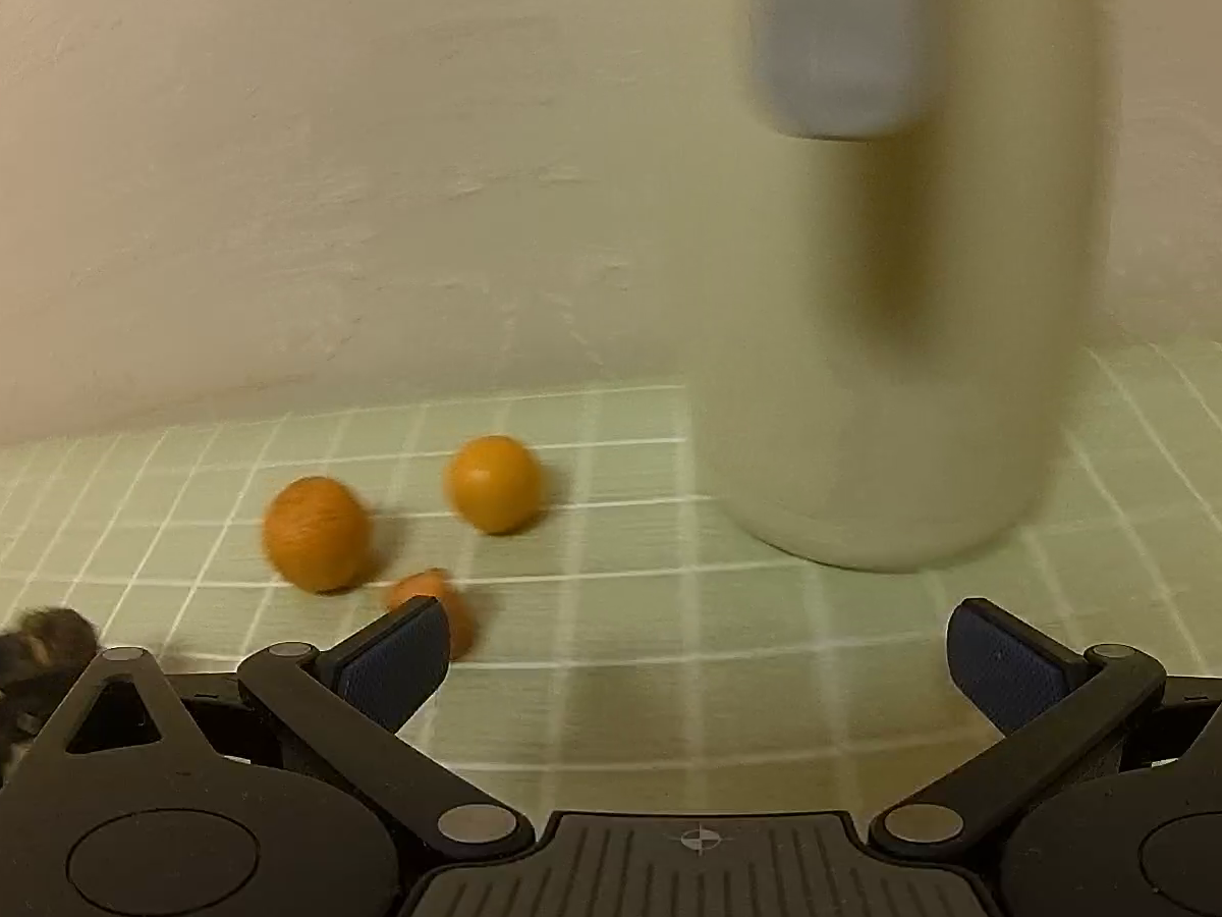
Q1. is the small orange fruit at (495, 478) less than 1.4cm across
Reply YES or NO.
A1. NO

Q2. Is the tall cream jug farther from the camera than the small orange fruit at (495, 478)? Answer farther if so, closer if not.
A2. closer

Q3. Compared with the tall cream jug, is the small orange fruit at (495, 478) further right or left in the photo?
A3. left

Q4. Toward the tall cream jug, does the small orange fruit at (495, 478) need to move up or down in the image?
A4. up

